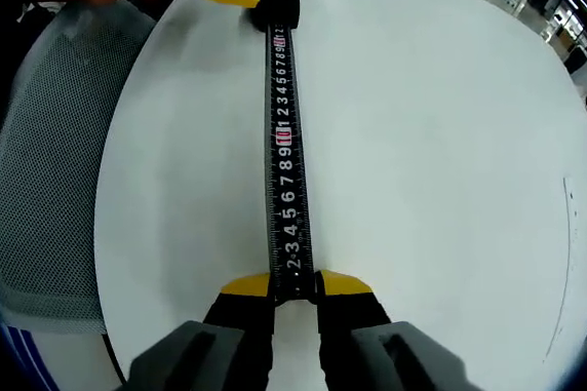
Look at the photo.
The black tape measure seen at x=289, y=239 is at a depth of 11.0 cm.
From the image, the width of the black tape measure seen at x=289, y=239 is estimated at 2.1 cm.
